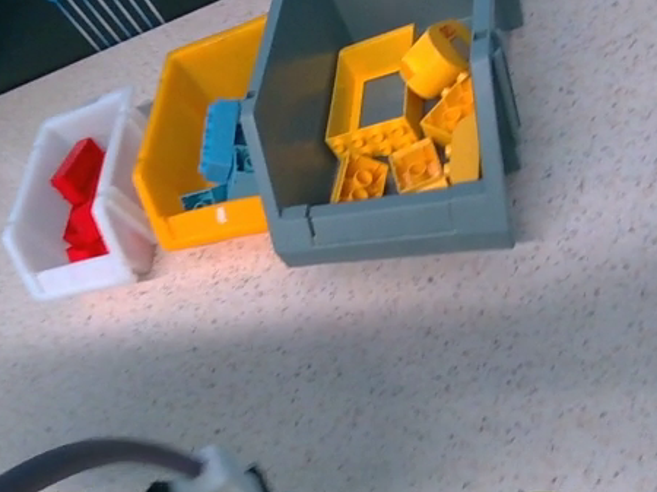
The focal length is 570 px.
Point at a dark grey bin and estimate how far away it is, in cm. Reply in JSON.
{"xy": [337, 0], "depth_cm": 46.7}
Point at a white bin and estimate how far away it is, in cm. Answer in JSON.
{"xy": [110, 120], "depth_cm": 54.7}
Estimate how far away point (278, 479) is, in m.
0.369
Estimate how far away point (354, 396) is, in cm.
36.9
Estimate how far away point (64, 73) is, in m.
0.776
